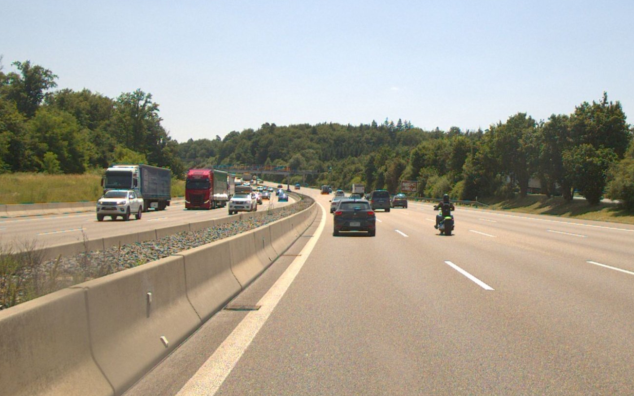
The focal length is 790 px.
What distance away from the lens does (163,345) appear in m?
7.50

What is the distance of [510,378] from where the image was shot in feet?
22.0

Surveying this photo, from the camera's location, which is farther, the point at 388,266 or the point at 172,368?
the point at 388,266

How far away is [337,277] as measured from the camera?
1530 centimetres

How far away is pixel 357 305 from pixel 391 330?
227 cm

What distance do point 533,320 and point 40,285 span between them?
5803 mm

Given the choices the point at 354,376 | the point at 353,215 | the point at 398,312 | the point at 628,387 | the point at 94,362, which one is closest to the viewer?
the point at 94,362

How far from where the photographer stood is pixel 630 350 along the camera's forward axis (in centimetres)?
787

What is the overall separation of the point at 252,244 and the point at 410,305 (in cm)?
537

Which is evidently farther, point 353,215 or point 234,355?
point 353,215

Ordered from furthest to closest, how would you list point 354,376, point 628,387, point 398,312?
1. point 398,312
2. point 354,376
3. point 628,387

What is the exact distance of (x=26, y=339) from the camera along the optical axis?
4836 millimetres

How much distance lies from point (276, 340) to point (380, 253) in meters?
13.5

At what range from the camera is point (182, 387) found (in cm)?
654

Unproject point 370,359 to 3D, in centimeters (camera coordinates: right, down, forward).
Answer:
(52, 149, 759)

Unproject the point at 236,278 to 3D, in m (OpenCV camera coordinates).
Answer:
(-1.31, 1.24, 12.93)

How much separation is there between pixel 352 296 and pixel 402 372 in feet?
18.0

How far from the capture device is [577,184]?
244 ft

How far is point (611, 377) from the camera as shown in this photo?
6.65 m

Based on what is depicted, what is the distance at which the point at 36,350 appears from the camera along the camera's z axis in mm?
4995

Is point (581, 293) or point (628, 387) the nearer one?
point (628, 387)

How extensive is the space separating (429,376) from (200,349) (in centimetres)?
249

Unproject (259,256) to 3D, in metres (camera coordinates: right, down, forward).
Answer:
(-1.21, 1.18, 16.71)
